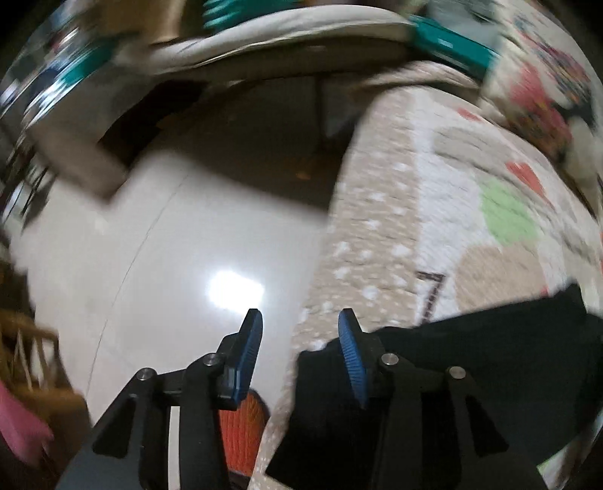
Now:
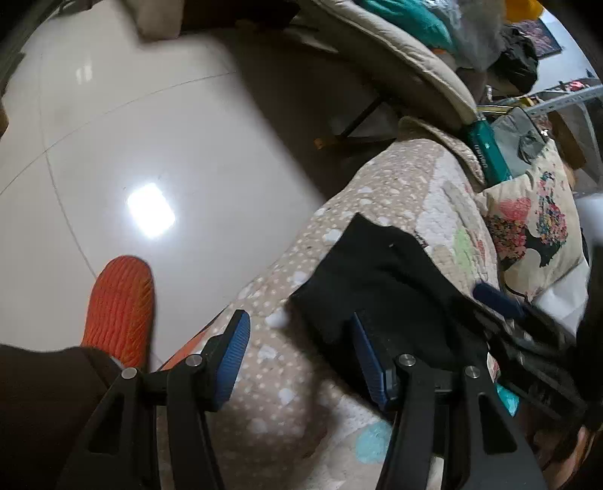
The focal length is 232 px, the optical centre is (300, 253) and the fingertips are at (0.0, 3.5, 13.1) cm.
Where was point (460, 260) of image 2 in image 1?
[510, 233]
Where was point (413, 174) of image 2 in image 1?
[387, 170]
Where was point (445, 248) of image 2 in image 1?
[479, 246]
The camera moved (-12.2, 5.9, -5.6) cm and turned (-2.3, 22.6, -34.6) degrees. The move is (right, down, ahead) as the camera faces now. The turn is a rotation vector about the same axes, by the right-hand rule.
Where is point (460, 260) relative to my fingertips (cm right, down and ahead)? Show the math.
Same point in image 1: (510, 233)
Lens distortion: significant, but it mostly cancels in the depth
Corrected for the turn = (510, 233) rotated by (2.3, -22.6, 34.6) degrees = (369, 303)
Shift in x = 369 - 460 = -91 px
Pixels from centre = 369 - 300 = 69 px
Depth = (focal length * move right - pixels from centre * move ahead) / shift = (232 * (-12.2) - 69 * (-5.6)) / (-91) = (-2830.4 - (-386.4)) / (-91) = -2444 / (-91) = 26.9 cm
Right of the camera: about 22.4 cm
Down from the camera: about 0.9 cm
From the fingertips = (right, down, depth) - fingertips = (22.4, 0.9, 26.9) - (0.0, 3.5, 13.1) = (22.4, -2.6, 13.8) cm
If I closed now, would that point be between the fingertips? no
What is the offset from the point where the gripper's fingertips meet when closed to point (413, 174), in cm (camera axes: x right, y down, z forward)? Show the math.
Same point in image 1: (387, 170)
Lens distortion: too large to triangulate
Estimated depth: about 28.8 cm
Right of the camera: about 16.0 cm
Down from the camera: about -11.2 cm
From the fingertips = (right, down, depth) - fingertips = (16.0, -11.2, 28.8) - (0.0, 3.5, 13.1) = (16.0, -14.7, 15.7) cm
If I closed now, would that point be between the fingertips? no
